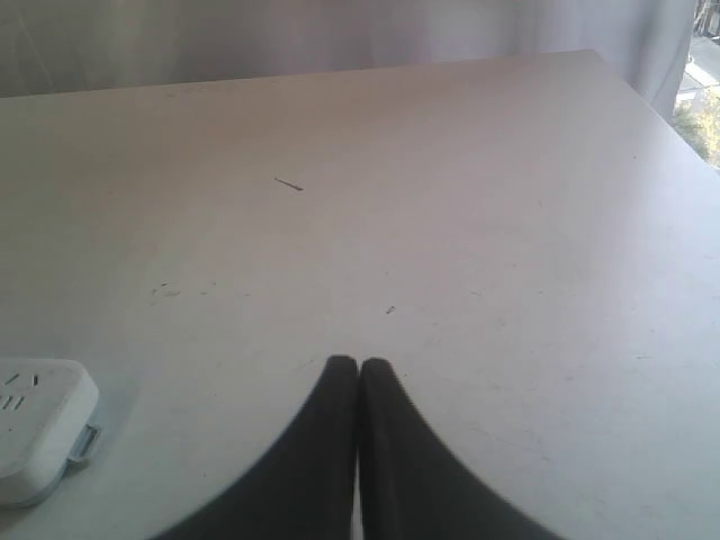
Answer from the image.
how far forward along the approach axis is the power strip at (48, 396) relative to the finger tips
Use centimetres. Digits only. 12.0
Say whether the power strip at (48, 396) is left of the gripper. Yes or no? Yes
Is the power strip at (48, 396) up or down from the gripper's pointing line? down
